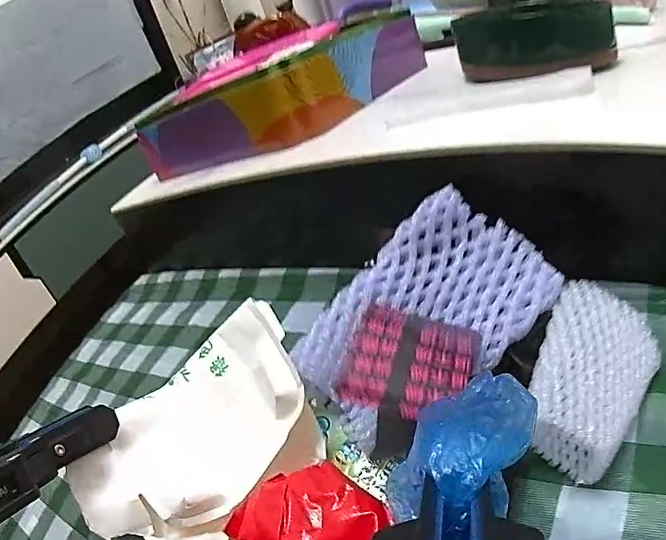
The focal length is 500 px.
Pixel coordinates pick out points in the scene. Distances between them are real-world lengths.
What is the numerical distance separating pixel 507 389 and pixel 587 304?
0.102 meters

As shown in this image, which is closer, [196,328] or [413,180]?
[413,180]

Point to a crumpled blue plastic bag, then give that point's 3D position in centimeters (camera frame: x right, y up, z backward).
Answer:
(468, 441), at (3.5, -4.4, -11.9)

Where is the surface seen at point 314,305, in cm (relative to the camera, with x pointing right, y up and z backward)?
(-1.4, -2.7, -38.5)

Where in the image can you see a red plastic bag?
(303, 533)

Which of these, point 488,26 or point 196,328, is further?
point 196,328

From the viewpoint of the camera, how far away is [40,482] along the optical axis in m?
0.175

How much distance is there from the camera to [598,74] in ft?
1.088

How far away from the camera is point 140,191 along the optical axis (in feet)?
1.811

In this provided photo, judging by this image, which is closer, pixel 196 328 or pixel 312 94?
pixel 312 94

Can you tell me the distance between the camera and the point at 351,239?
0.375m

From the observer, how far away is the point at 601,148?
0.229 m

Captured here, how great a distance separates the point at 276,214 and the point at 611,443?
0.304m

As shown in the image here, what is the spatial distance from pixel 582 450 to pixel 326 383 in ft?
0.440

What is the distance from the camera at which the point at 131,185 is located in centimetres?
143.9

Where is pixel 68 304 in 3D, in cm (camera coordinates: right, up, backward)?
(-81.0, -5.9, -134.3)

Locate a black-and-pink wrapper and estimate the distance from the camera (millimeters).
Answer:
[412,360], 209 millimeters

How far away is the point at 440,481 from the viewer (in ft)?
0.359

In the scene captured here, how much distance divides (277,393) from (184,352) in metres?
0.208

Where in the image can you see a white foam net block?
(596, 376)

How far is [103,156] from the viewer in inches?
55.45
